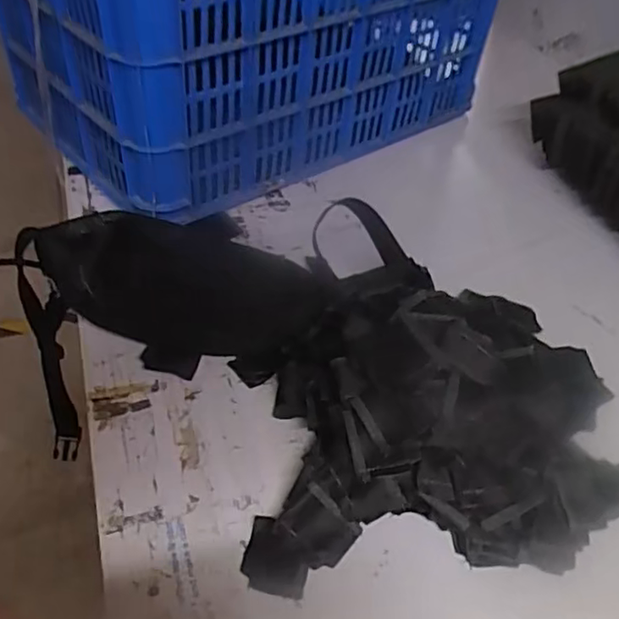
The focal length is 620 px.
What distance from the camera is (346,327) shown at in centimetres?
51.5

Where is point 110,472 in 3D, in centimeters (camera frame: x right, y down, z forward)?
(-16.2, 13.3, 49.2)

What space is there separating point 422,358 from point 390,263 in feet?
0.494

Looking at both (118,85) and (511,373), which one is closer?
(511,373)

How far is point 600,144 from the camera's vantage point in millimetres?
773

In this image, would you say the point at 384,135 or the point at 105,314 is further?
the point at 384,135

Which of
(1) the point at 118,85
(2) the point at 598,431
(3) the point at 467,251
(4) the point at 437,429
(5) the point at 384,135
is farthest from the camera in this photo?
(5) the point at 384,135

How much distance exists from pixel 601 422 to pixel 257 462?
31.0 cm

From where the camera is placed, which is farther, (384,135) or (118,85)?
(384,135)

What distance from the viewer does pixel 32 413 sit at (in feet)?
4.931

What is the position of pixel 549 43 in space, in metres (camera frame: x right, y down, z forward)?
(0.455, -0.501, 1.235)

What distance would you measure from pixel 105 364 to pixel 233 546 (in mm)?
223

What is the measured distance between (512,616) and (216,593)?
20.9 centimetres

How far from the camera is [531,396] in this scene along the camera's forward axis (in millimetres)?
469

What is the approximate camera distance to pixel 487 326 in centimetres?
51.0

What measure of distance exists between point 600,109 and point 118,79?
0.588m

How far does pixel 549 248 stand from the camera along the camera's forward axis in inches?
29.70

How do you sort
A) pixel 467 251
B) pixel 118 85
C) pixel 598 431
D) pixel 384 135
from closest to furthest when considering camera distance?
pixel 598 431 → pixel 118 85 → pixel 467 251 → pixel 384 135

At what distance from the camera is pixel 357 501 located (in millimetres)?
458

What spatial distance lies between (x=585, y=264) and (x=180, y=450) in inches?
20.09

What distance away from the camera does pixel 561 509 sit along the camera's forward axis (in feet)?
1.515

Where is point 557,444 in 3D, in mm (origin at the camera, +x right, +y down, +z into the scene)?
(187, 104, 473)

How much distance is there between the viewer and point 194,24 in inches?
24.44
